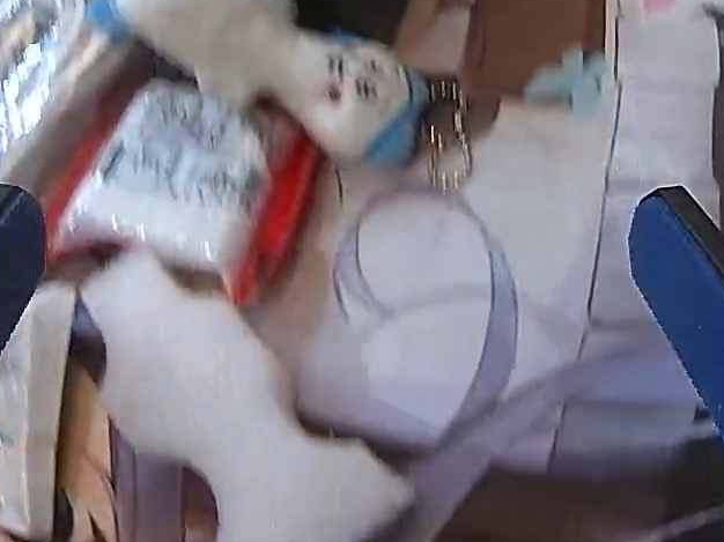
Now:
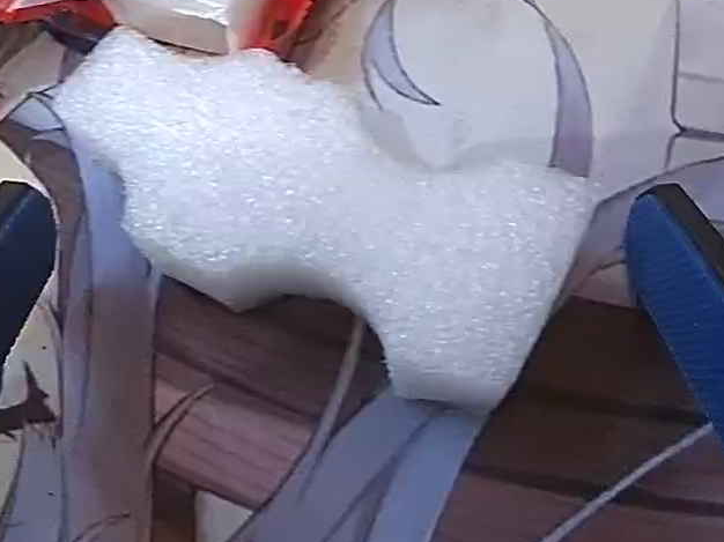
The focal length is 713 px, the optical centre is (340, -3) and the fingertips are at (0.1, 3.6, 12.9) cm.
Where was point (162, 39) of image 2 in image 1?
[173, 271]
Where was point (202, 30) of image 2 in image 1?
[202, 269]
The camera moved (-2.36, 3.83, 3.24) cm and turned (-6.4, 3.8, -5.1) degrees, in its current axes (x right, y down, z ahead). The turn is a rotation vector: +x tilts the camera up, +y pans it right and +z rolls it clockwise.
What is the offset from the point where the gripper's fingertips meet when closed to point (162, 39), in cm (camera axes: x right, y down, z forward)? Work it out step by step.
Same point in image 1: (173, 271)
Lens distortion: too large to triangulate
Depth by eye ≈ 13.9 cm
Right of the camera = (x - centre x) × depth / focal length = (162 - 340) × 13.9 / 713 = -3.5 cm
Down from the camera = (y - centre y) × depth / focal length = (39 - (-3)) × 13.9 / 713 = 0.8 cm
Offset = (right, down, depth) - fingertips = (-3.5, 0.8, 13.9) - (0.1, 3.6, 12.9) = (-3.6, -2.8, 1.0) cm
Between the fingers? no
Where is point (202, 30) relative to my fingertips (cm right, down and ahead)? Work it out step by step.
Same point in image 1: (202, 269)
Lens distortion: too large to triangulate
Depth by eye ≈ 13.3 cm
Right of the camera = (x - centre x) × depth / focal length = (202 - 340) × 13.3 / 713 = -2.6 cm
Down from the camera = (y - centre y) × depth / focal length = (30 - (-3)) × 13.3 / 713 = 0.6 cm
Offset = (right, down, depth) - fingertips = (-2.6, 0.6, 13.3) - (0.1, 3.6, 12.9) = (-2.7, -3.0, 0.4) cm
Between the fingers? no
